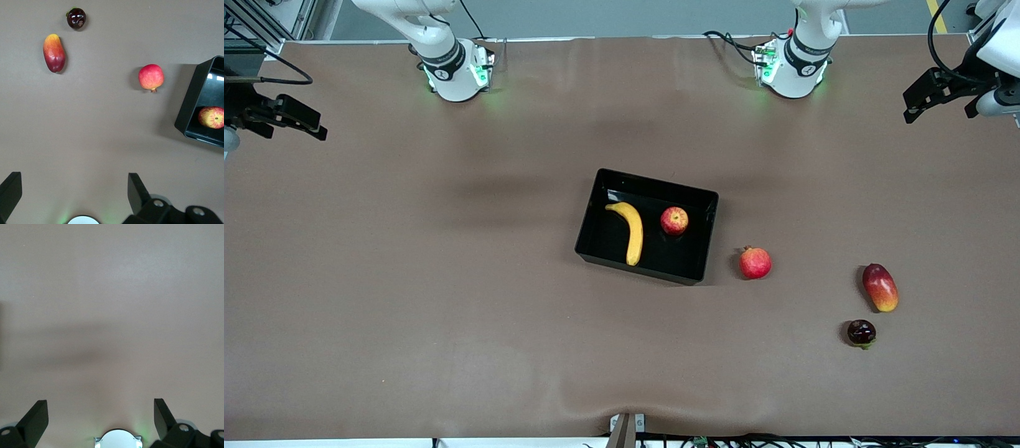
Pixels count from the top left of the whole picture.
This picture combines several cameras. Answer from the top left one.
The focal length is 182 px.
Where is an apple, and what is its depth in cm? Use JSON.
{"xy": [213, 117], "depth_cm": 54.4}
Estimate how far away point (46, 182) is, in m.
0.699
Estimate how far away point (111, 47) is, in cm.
60.2
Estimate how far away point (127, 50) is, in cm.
59.9
